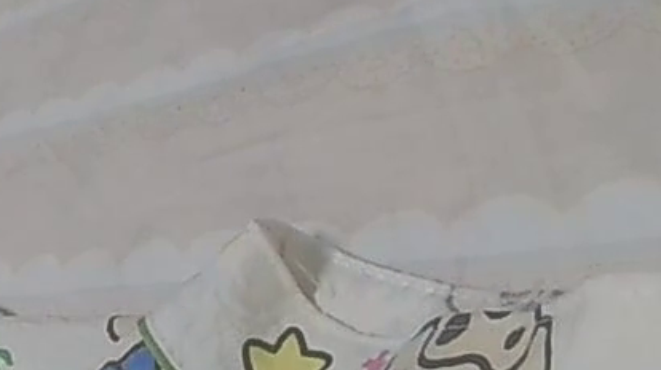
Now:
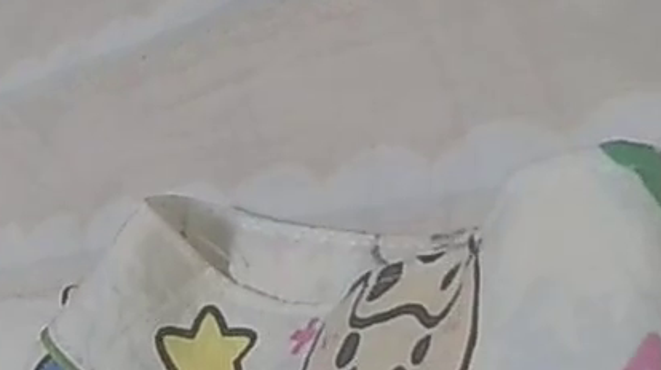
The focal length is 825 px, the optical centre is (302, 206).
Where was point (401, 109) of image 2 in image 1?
[421, 178]
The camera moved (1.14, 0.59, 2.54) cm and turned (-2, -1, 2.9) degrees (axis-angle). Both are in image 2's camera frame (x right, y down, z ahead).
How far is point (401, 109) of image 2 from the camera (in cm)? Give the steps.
Match in image 1: (421, 178)
Lens distortion: small
Corrected for the turn = (421, 178) rotated by (2, 1, -2.9) degrees = (434, 143)
Disparity in y = 143 - 109 = 34 px
Pixels from centre = 143 - 206 = -63 px
Depth = (focal length * move down - pixels from centre * move ahead) / disparity = (825 * 0.59 - (-63) * 2.54) / 34 = (486.75 - (-160.02)) / 34 = 646.77 / 34 = 19.0 cm
